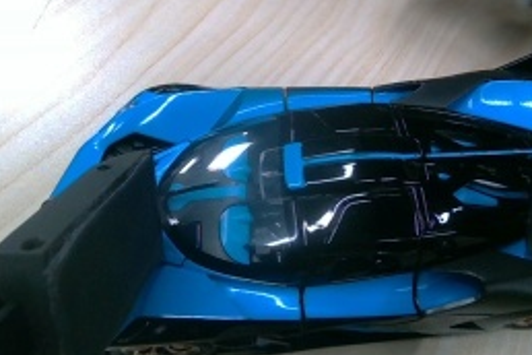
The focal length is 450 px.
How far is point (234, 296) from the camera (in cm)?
9.4
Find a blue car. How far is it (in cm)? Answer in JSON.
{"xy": [341, 201], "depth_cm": 9.7}
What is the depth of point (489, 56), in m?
0.171
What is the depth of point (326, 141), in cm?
10.3
